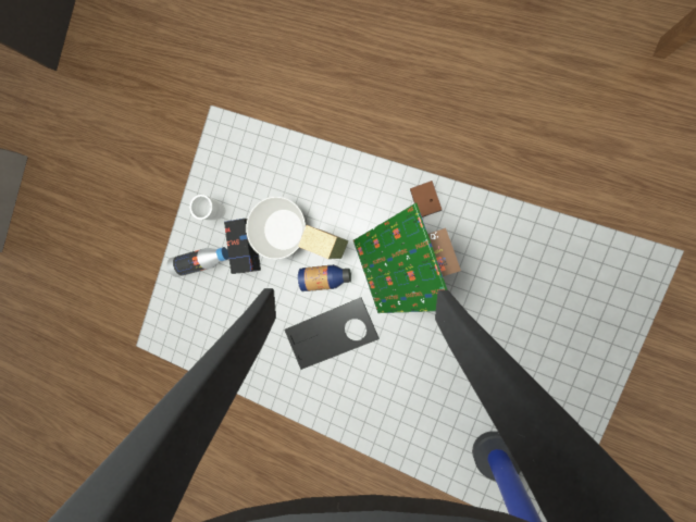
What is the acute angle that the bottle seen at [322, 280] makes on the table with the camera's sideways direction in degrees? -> 6
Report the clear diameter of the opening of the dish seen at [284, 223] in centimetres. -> 12.5
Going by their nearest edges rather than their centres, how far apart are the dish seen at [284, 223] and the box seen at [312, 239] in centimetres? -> 1.9
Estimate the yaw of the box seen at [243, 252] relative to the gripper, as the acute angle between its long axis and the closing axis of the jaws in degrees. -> 81
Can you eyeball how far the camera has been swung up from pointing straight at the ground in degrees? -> 10
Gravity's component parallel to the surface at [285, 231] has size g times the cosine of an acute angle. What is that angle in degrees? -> 90
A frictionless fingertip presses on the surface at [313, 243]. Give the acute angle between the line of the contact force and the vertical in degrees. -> 0
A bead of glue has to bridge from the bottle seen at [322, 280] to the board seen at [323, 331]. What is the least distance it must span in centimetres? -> 3.9
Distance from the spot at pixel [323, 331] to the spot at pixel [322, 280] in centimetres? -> 12.1
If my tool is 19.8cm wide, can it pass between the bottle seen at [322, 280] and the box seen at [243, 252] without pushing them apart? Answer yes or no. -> No.
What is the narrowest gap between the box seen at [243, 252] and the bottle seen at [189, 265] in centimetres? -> 1.8
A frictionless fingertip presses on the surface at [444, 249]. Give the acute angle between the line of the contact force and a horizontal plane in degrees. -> 90
